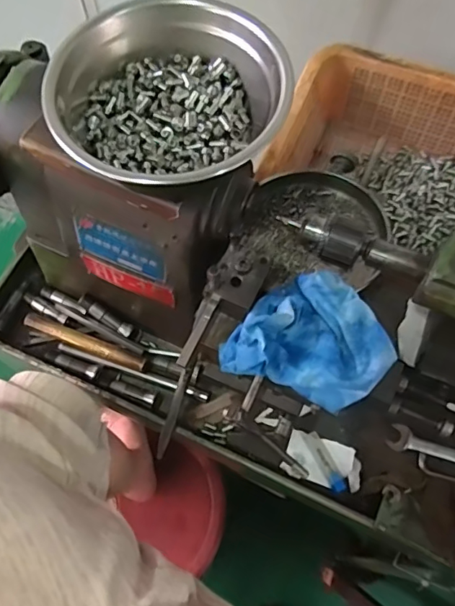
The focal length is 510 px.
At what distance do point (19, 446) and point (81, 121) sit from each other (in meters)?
0.273

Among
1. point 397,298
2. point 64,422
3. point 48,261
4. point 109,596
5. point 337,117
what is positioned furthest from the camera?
point 337,117

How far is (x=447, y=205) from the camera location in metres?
0.661

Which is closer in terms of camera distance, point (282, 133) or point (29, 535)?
point (29, 535)

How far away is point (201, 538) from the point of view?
32.66 inches

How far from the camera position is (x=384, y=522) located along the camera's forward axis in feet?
1.723

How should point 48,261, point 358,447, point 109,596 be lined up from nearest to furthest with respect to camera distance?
1. point 109,596
2. point 358,447
3. point 48,261

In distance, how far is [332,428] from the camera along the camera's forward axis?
1.990 ft

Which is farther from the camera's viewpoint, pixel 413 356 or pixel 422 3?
pixel 422 3

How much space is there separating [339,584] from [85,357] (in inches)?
32.37

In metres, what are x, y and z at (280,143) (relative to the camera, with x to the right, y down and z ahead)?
(0.062, -0.190, 0.615)

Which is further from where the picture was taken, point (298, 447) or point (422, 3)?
point (422, 3)

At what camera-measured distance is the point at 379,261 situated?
1.394 ft

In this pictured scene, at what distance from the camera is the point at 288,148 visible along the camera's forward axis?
0.638 meters

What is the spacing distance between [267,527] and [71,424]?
34.34 inches

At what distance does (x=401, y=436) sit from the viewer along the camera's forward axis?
53.3cm

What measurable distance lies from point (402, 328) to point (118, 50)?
358 mm

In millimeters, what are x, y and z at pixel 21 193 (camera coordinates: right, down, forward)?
(-210, -112, 519)

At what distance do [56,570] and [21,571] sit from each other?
0.023 meters

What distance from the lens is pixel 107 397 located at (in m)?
0.584

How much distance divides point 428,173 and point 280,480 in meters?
0.436

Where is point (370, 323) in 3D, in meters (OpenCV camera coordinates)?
(0.111, 0.016, 0.400)

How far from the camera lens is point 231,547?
1.152m
